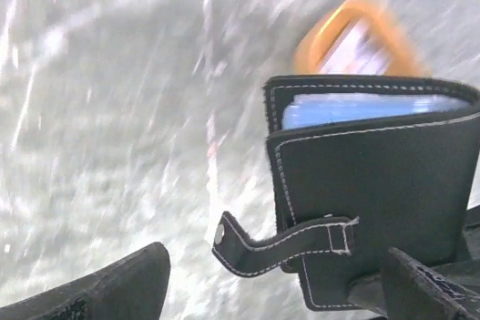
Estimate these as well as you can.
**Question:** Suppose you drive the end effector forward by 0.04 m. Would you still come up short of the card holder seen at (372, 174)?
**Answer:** nope

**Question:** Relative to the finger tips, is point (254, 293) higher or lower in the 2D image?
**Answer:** lower

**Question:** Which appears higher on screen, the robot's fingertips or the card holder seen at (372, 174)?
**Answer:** the card holder seen at (372, 174)

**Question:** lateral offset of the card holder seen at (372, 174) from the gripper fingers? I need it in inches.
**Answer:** right: 1.4 in

